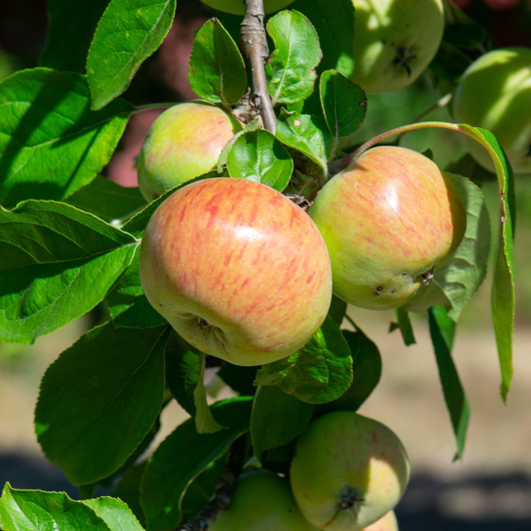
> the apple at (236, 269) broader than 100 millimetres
no
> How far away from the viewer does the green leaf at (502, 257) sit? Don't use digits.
four hundred twenty millimetres
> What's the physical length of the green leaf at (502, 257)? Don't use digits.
one hundred two millimetres
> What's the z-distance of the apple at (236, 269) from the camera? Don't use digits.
three hundred ninety-eight millimetres
